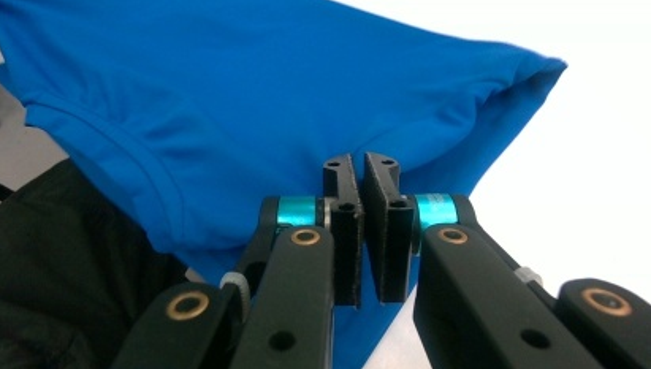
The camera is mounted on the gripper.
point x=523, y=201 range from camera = 21.1 cm
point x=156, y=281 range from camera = 36.4 cm
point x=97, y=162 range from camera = 17.1 cm
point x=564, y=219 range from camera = 20.4 cm
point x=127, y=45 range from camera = 21.1 cm
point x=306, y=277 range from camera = 6.1 cm
